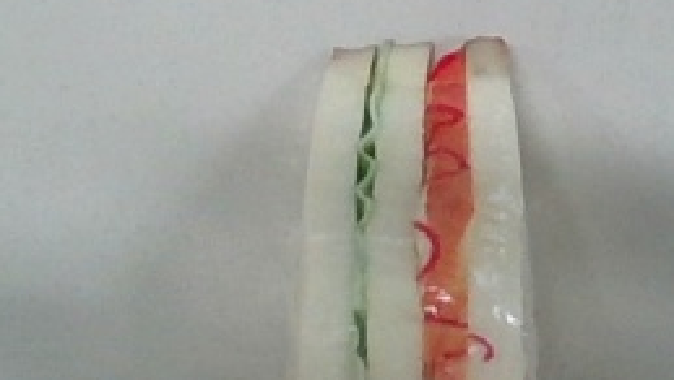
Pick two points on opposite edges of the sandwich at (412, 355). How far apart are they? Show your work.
True span ≈ 5.1 cm
Endpoints: (290, 355), (532, 355)
Span in pixels = 532 - 290 = 242 px
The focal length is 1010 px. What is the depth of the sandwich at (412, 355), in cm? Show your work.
Depth = focal length × true span / span in pixels = 1010 × 5.1 / 242 = 21.3 cm
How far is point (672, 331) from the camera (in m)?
0.280
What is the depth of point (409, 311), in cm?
21.0
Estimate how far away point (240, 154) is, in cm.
27.0
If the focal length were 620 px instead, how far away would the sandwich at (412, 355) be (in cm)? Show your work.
Depth = focal length × true span / span in pixels = 620 × 5.1 / 242 = 13.1 cm
